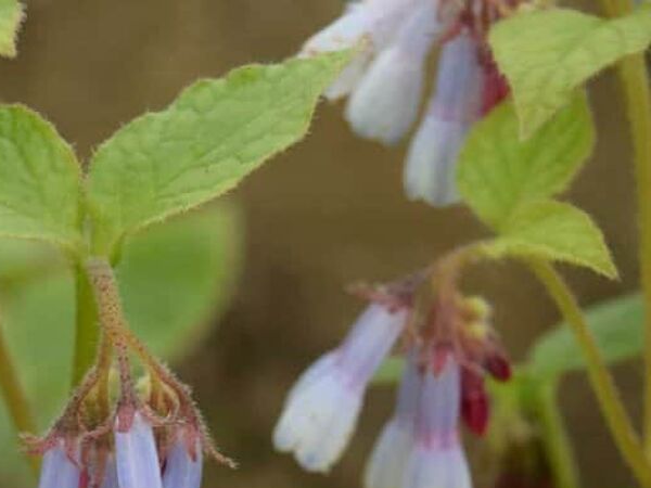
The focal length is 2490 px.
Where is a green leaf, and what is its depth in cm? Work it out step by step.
Position in the image: (205, 142)
Opposite edges: (92, 207), (344, 60)
Apparent size = √((344 - 92)² + (207 - 60)²) = 292 px
Physical size ≈ 2.2 cm
Distance = focal length × physical size / apparent size = 2490 × 2.2 / 292 = 18.8 cm
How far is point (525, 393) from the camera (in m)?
0.240
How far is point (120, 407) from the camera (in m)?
0.187
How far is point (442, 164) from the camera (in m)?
0.216
